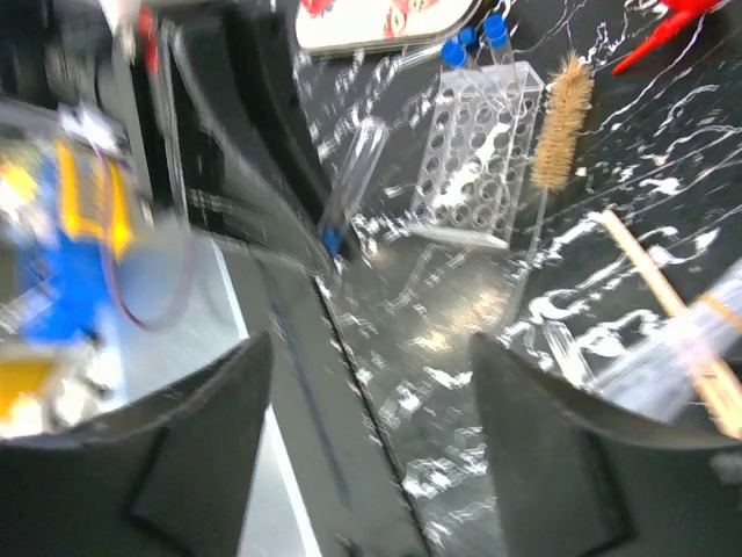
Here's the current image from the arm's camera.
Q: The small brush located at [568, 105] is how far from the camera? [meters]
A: about 0.32 m
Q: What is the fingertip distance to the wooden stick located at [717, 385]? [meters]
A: about 0.21 m
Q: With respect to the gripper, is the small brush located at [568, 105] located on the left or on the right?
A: right
